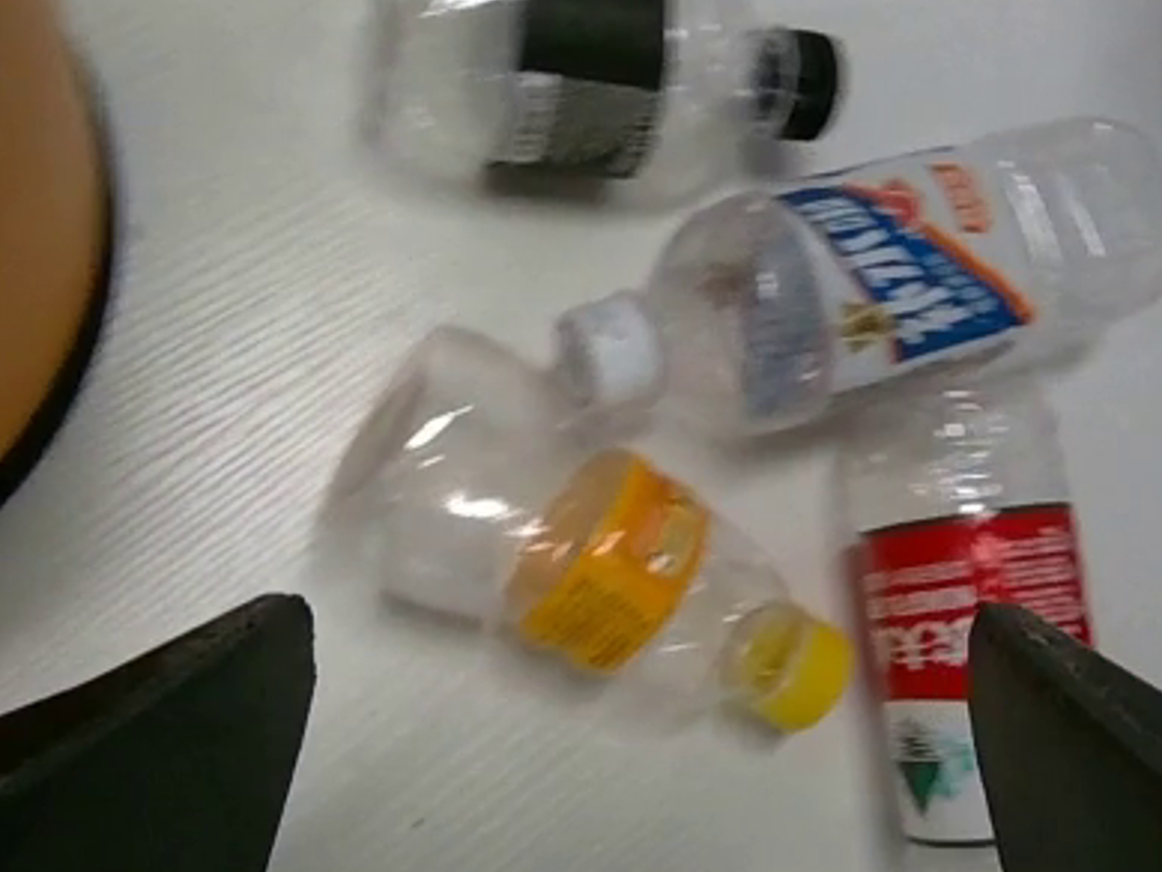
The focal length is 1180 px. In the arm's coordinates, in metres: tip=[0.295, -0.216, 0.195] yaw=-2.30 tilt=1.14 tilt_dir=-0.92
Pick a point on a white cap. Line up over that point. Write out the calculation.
White cap: at (610, 365)
Going straight down, the gripper lands at: (406, 690)
Offset right in the picture ≈ 0.041 m
Offset up in the picture ≈ 0.083 m
Picture right, in the arm's axes = (cos(yaw), sin(yaw)) = (cos(-2.30), sin(-2.30)) = (-0.666, -0.746)
Picture up, in the arm's axes = (-sin(yaw), cos(yaw)) = (0.746, -0.666)
Move = offset right × picture right + offset up × picture up = 0.041 × (-0.666, -0.746) + 0.083 × (0.746, -0.666) = (0.035, -0.086) m
Target = tip + move = (0.295, -0.216) + (0.035, -0.086) = (0.330, -0.302) m
Length of the move = √(0.035² + (-0.086)²) = 0.093 m
Lined up before the move (within 0.02 m)? 0.093 ≥ 0.02, so no
